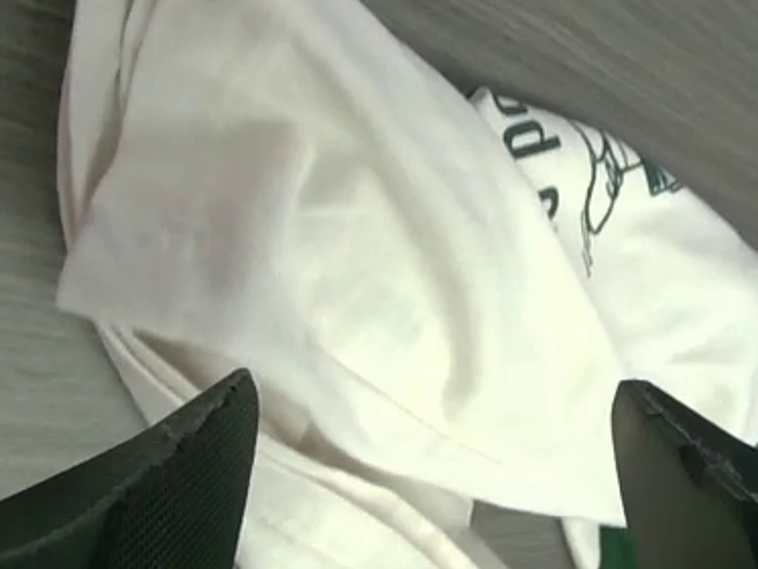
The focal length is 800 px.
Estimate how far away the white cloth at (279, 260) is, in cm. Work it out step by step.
Actual size ≈ 12.3 cm
Endpoints: (120, 371), (480, 123)
Size in the image = √((480 - 120)² + (371 - 123)²) = 437 px
Distance = focal length × actual size / size in the image = 800 × 12.3 / 437 = 22.5 cm
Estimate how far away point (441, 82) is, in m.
0.23
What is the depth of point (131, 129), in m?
0.18
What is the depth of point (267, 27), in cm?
18.5
